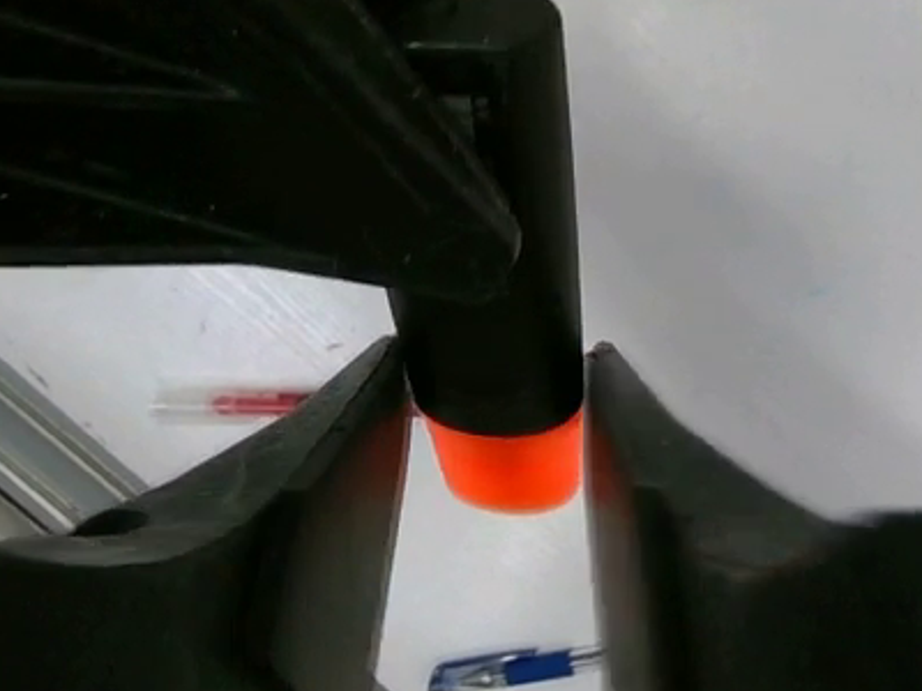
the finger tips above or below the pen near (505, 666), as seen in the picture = above
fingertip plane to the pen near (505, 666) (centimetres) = 2.9
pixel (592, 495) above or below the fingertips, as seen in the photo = below
